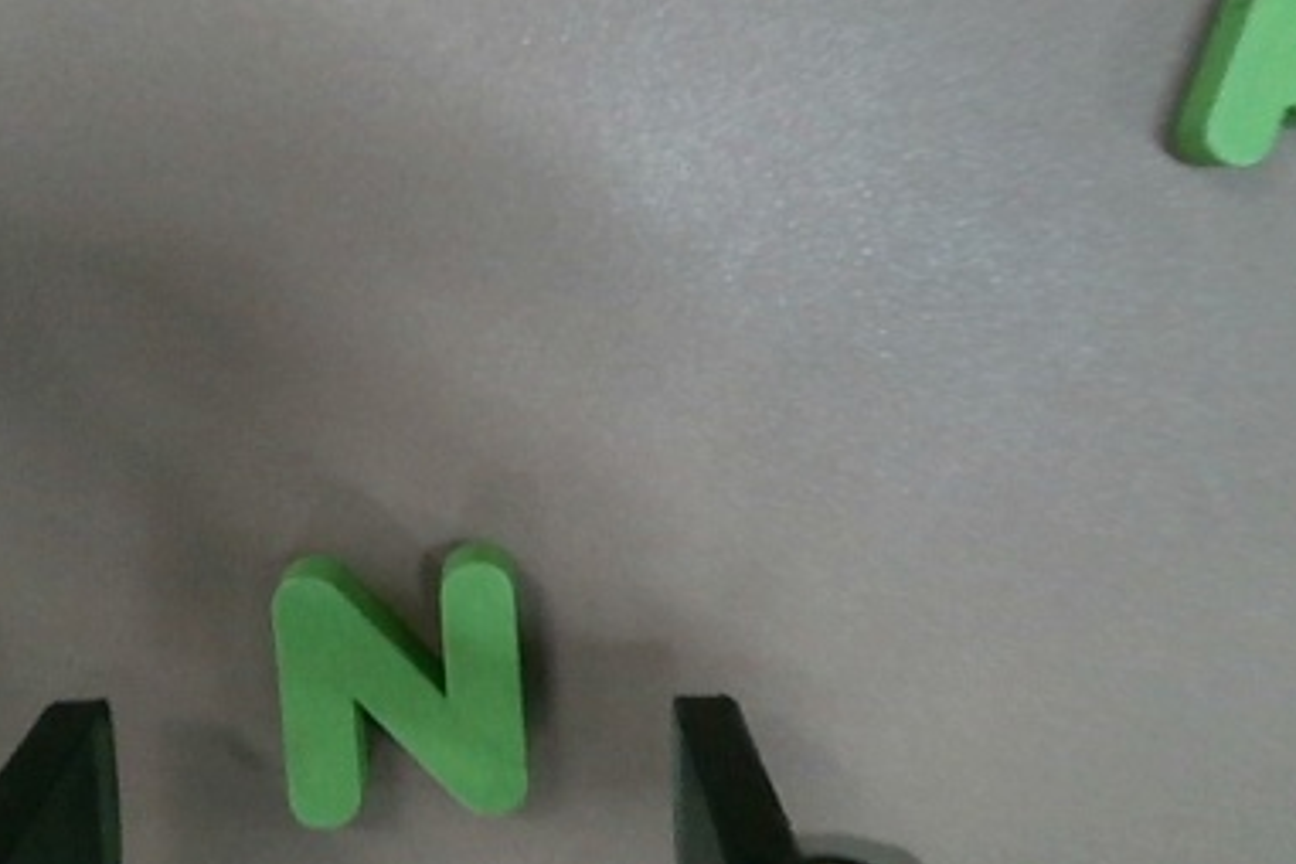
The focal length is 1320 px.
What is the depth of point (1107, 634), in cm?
16.6
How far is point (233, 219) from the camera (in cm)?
16.1
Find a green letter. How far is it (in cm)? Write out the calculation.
Pixel: (348, 654)
Endpoints: (280, 697), (520, 677)
Size in the image = √((520 - 280)² + (697 - 677)²) = 241 px
Real size ≈ 2.9 cm
Distance from the camera = focal length × real size / size in the image = 1320 × 2.9 / 241 = 15.9 cm
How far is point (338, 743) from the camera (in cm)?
15.7
